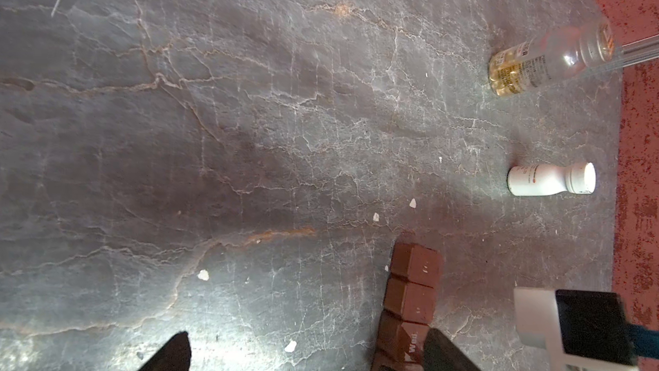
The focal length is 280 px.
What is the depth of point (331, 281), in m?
0.213
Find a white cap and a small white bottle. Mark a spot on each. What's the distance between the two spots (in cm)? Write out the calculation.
White cap: at (581, 175), depth ≈ 29.2 cm
Small white bottle: at (540, 179), depth ≈ 32.1 cm
Offset across the image ≈ 1.9 cm
Depth offset = 32.1 − 29.2 = 2.9 cm
Straight-line distance = √(offset across the image² + depth offset²) = √(1.9² + 2.9²) = 3.5 cm
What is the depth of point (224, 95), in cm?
17.6
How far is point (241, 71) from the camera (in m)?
0.182
